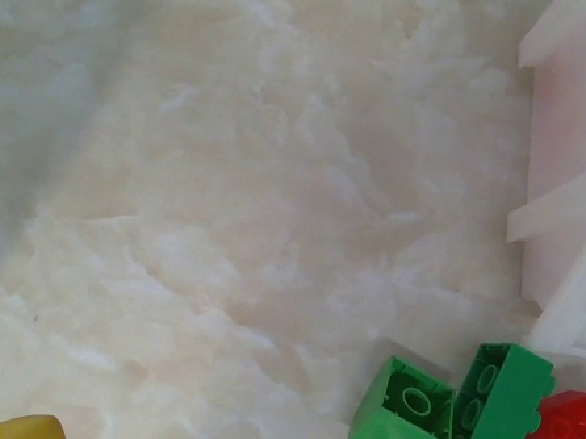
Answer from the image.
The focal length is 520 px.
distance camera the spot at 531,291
22.1 centimetres
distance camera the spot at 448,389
21.2 centimetres
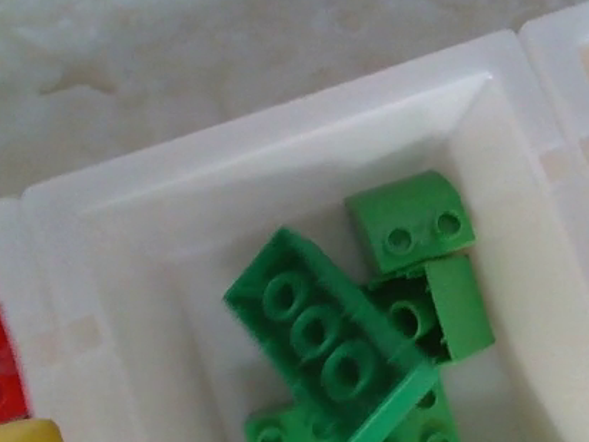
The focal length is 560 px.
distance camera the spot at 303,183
15.6 centimetres
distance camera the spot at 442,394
17.1 centimetres
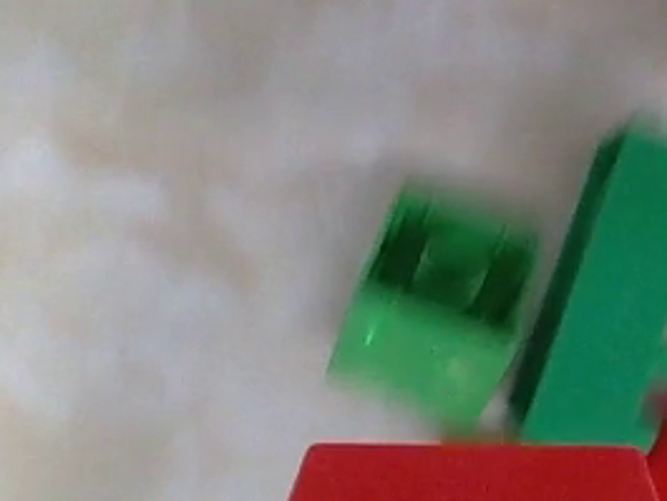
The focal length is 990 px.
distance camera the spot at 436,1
21.0 centimetres
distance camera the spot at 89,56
21.7 centimetres
